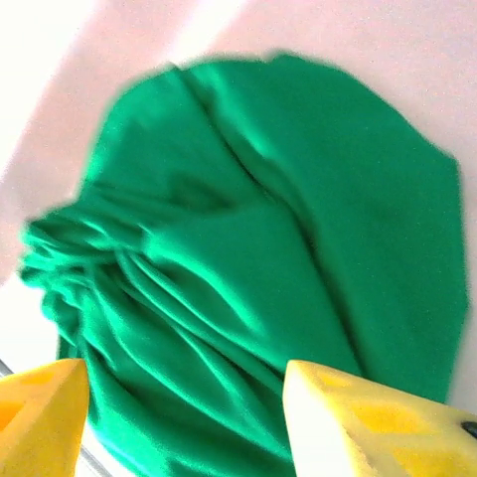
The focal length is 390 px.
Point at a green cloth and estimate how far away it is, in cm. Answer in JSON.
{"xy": [263, 219], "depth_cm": 19.4}
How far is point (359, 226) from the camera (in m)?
0.197
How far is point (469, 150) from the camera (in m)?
0.204
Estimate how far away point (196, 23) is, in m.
0.327
